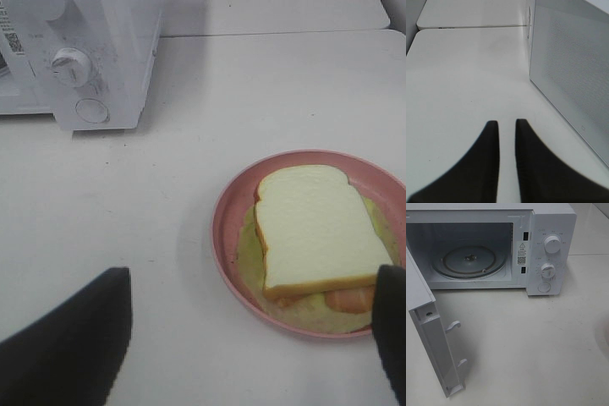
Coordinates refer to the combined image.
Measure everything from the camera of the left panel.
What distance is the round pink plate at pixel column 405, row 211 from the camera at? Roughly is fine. 431 millimetres
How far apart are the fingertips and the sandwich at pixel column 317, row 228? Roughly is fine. 261 millimetres
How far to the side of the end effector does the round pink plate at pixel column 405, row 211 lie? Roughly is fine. 161 millimetres right
